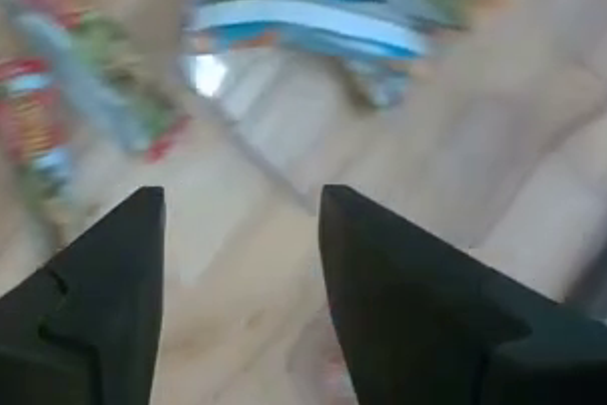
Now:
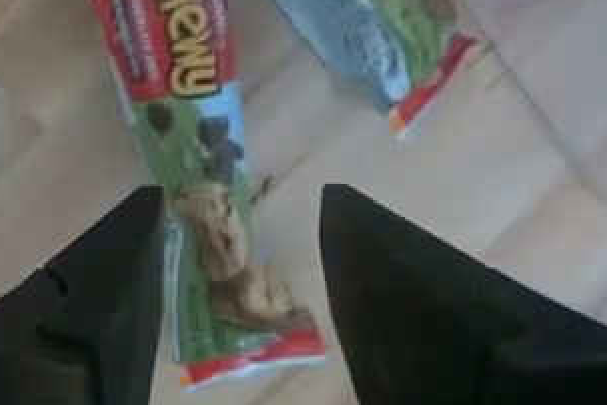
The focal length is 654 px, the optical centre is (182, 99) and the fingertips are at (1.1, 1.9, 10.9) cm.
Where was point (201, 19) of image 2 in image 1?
[38, 120]
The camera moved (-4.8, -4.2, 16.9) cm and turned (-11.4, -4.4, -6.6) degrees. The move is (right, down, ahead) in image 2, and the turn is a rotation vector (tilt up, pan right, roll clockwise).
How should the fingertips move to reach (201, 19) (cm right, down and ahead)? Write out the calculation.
Same point in image 1: (38, 120)
Lens distortion: small
Corrected for the turn = (38, 120) rotated by (11.4, 4.4, 6.6) degrees = (94, -24)
Shift in x = 94 - 201 = -107 px
Pixels from centre = 94 - 182 = -88 px
Depth = (focal length · move right - pixels from centre · move ahead) / shift = (654 · (-4.8) - (-88) · 16.9) / (-107) = (-3139.2 - (-1487.2)) / (-107) = -1652 / (-107) = 15.4 cm
Right of the camera = (x - centre x) · depth / focal length = (201 - 182) · 15.4 / 654 = 0.4 cm
Down from the camera = (y - centre y) · depth / focal length = (19 - 99) · 15.4 / 654 = -1.9 cm
From the fingertips = (right, down, depth) - fingertips = (0.4, -1.9, 15.4) - (1.1, 1.9, 10.9) = (-0.7, -3.8, 4.5) cm
If I closed now, would that point be between the fingertips? no
